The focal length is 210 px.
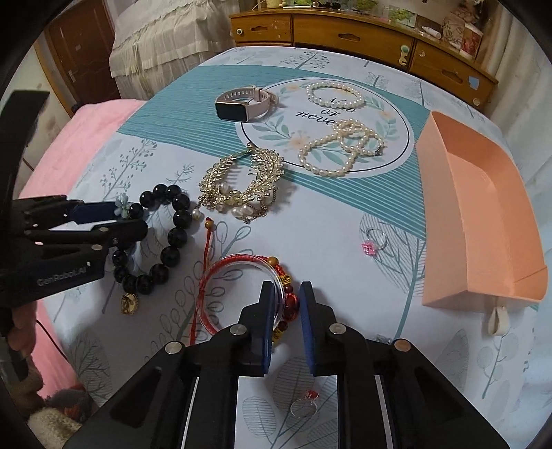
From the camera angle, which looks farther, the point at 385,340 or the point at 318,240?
the point at 318,240

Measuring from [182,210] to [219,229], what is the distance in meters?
0.034

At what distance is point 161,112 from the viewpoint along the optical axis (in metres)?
0.243

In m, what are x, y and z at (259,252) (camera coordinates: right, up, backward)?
(-0.017, -0.010, -0.142)

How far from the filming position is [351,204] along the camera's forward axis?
154 mm

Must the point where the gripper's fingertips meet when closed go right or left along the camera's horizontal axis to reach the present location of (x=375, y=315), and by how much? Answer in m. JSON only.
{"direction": "right", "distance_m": 0.057}

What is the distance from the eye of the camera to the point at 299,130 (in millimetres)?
191

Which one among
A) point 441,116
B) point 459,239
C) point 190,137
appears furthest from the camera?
point 190,137

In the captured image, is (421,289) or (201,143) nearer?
(421,289)

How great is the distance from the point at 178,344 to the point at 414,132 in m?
0.280

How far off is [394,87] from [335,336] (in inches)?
14.13

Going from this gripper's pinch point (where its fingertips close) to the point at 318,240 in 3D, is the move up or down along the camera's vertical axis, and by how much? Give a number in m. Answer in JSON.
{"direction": "up", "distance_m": 0.035}

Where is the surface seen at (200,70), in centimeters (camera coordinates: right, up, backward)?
(-17.3, 34.4, -30.6)

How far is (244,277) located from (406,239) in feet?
0.394

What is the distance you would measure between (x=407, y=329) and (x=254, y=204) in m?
0.139

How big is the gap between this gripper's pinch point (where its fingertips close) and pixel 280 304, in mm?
12

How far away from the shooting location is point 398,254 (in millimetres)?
135

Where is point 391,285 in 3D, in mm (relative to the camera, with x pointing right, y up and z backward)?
(72, -32, -127)

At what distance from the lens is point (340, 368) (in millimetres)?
61

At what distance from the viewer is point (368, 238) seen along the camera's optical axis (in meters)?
0.141

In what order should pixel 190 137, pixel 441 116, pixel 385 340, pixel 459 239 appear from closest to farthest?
pixel 459 239 < pixel 385 340 < pixel 441 116 < pixel 190 137

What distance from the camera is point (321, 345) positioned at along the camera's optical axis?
0.069 m

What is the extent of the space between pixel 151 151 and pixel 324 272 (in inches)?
9.16

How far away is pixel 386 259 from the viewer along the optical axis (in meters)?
0.135

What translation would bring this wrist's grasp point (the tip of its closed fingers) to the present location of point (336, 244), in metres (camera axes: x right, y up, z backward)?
(0.034, 0.033, -0.012)

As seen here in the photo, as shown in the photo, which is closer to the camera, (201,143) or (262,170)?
(262,170)

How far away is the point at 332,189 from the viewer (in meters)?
0.160
